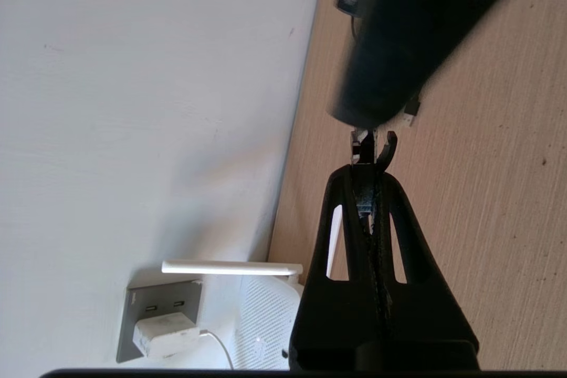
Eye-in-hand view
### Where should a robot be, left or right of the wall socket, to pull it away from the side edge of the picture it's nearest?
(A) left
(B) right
B

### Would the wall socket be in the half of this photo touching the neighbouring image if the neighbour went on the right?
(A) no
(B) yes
A

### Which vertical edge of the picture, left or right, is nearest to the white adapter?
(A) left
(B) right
A

